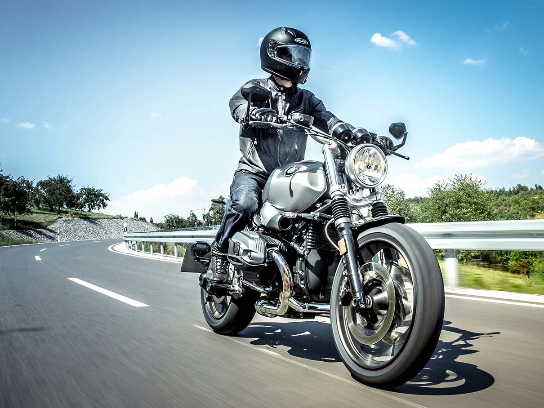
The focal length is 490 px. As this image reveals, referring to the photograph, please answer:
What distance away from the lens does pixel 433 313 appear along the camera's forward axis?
241 centimetres

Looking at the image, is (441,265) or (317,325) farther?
(441,265)

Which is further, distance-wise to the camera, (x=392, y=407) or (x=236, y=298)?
(x=236, y=298)

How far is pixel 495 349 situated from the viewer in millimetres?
3703

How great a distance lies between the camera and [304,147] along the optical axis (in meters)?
4.14

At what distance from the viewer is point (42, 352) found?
151 inches

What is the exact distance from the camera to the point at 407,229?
2.68m

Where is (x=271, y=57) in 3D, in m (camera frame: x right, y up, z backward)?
(0.00, 1.12, -3.79)

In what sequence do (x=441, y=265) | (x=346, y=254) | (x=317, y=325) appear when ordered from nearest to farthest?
(x=346, y=254) < (x=317, y=325) < (x=441, y=265)

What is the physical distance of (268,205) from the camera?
3.70m

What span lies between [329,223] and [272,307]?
776 millimetres

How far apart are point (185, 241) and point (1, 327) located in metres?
10.0

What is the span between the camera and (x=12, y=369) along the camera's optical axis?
3.37m

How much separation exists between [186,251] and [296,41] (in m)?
2.38

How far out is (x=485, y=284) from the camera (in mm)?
7613

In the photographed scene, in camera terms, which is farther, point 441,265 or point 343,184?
point 441,265

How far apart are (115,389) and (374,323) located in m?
1.54

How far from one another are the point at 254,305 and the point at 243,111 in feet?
5.28

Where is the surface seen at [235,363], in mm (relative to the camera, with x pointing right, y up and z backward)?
(-254, -1106, -3432)

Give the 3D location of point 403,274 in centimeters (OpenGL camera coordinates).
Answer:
(72, -38, -270)

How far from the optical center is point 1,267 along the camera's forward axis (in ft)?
43.6

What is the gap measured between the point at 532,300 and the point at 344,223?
4093mm

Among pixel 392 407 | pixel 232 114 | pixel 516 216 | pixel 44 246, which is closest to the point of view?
pixel 392 407
